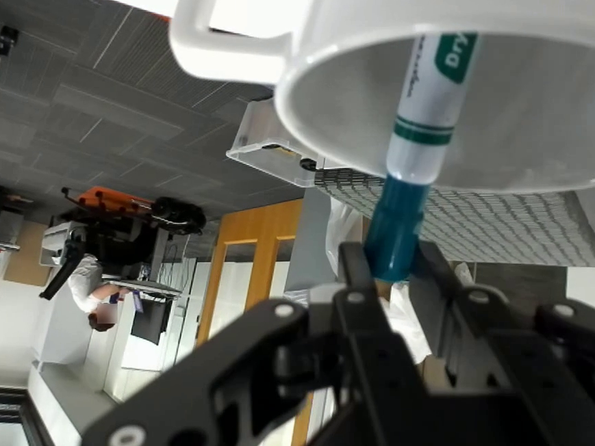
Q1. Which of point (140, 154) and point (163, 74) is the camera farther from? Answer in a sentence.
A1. I think point (140, 154).

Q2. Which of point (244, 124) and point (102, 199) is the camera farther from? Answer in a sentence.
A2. I think point (102, 199).

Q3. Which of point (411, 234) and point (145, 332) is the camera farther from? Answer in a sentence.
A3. I think point (145, 332).

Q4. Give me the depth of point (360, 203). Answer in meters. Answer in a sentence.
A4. The camera is 1.16 m from point (360, 203).

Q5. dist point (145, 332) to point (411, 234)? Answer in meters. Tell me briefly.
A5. Just about 5.90 m.

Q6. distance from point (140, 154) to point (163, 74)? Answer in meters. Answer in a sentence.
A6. The distance is about 1.33 m.

